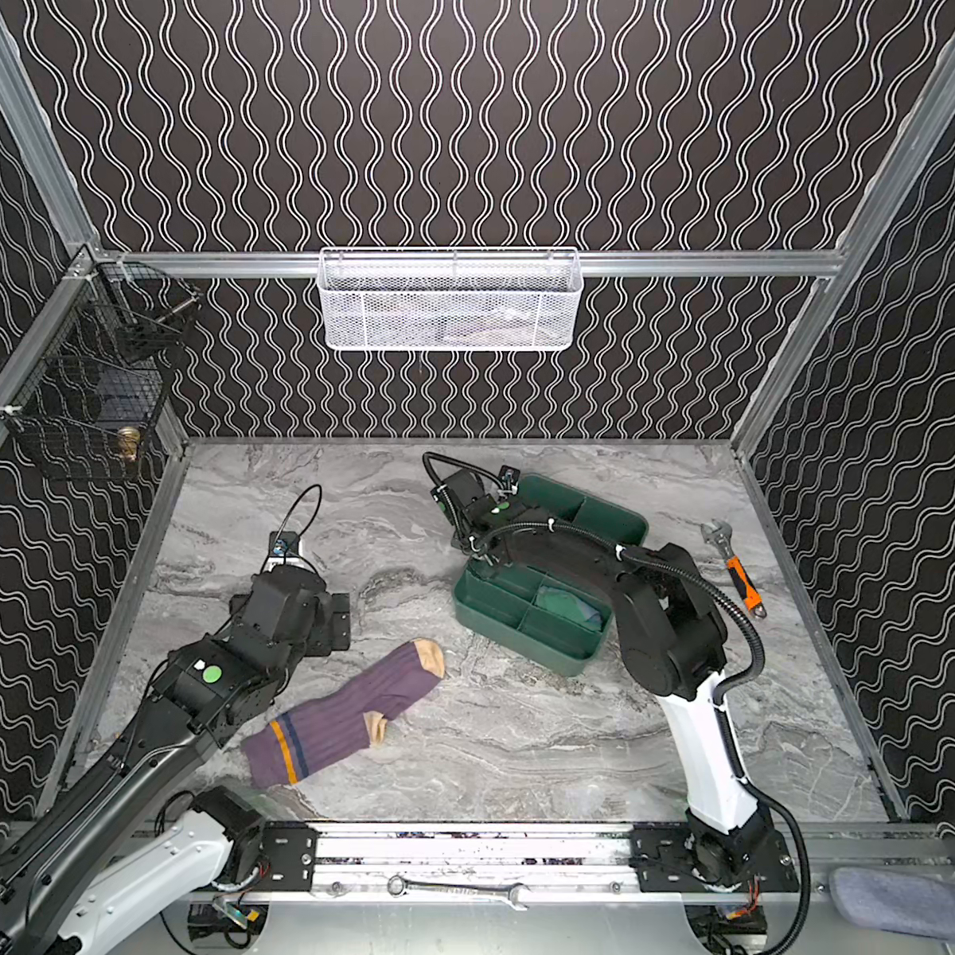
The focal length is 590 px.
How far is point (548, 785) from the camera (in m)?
0.820
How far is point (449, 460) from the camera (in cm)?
88.1
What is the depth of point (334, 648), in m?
0.708
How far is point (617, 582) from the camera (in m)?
0.586
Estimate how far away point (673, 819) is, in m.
0.795
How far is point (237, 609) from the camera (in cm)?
69.9
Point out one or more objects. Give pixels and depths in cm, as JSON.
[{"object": "purple striped sock", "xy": [297, 743], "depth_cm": 84.8}, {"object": "blue orange striped sock", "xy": [545, 595], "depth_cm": 93.5}]
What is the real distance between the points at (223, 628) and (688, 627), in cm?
45.1
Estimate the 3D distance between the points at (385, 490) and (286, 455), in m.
0.227
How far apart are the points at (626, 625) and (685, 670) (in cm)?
7.4
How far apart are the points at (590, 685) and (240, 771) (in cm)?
52.4
